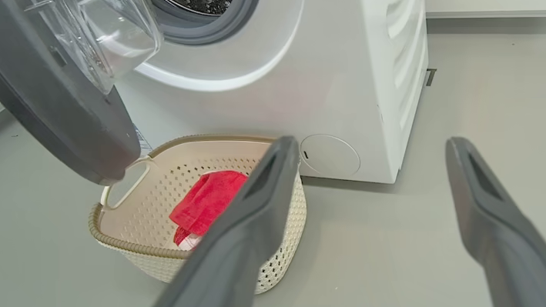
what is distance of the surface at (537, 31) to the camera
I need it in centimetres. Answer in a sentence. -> In this image, the depth of the surface at (537, 31) is roughly 90.2 cm.
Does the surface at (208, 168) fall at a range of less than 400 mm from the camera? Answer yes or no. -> no
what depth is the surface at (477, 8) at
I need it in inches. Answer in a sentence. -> The distance between the lens and the surface at (477, 8) is 34.5 in.
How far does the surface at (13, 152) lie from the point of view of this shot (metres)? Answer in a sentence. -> The surface at (13, 152) lies at roughly 1.181 m from the camera.
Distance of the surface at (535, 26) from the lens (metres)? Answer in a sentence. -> The z-distance from the camera to the surface at (535, 26) is 0.923 m.
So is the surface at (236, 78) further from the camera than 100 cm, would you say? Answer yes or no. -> no
